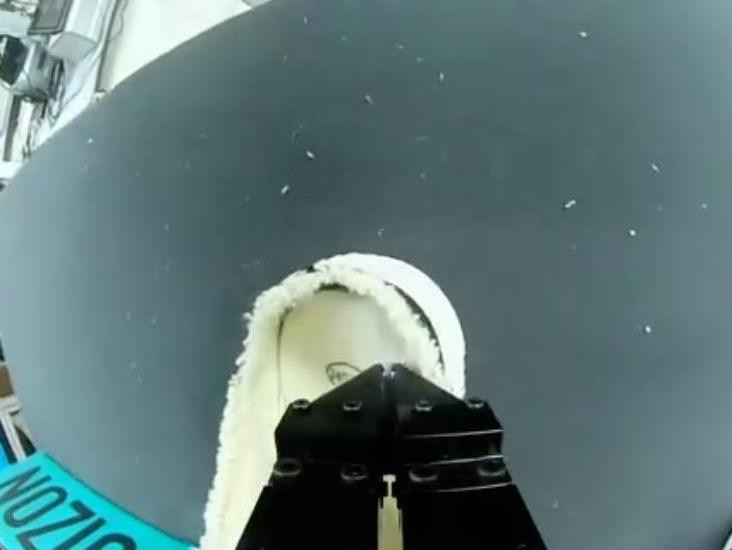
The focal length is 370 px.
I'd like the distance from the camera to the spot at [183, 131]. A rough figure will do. It's 0.17 m away.
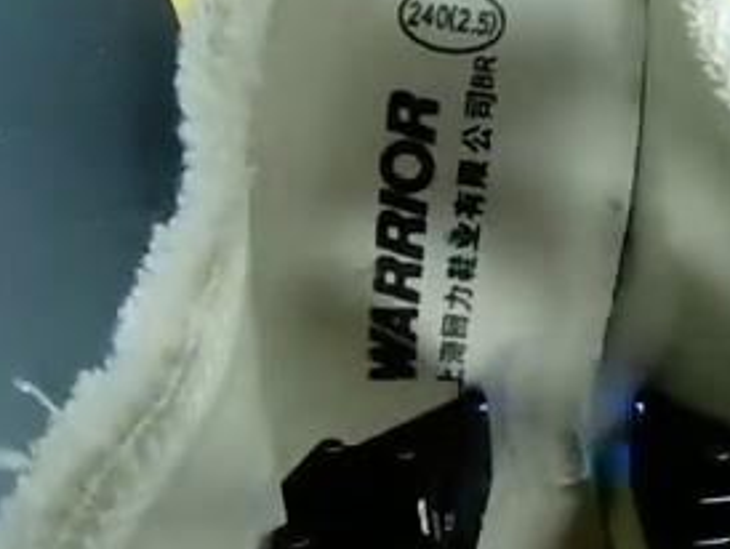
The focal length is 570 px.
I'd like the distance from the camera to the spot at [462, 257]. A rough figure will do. It's 0.10 m away.
